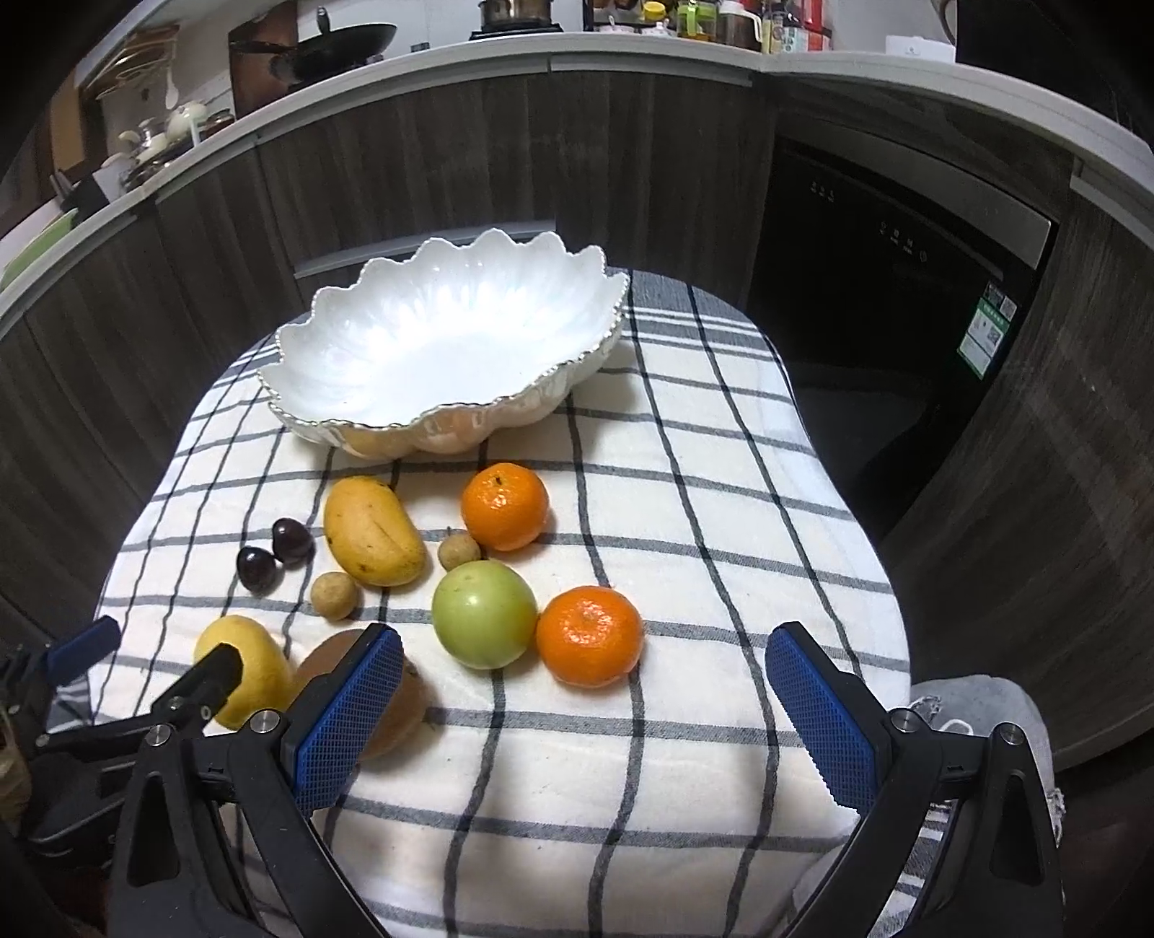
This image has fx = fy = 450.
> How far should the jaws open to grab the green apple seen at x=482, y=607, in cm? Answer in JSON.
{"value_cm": 4.6}
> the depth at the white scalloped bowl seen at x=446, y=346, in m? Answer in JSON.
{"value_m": 0.356}
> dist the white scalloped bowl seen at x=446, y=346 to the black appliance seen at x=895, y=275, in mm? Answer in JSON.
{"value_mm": 494}
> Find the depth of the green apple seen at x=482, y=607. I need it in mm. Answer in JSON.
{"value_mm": 174}
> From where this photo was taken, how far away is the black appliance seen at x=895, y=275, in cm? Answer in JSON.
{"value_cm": 37.1}
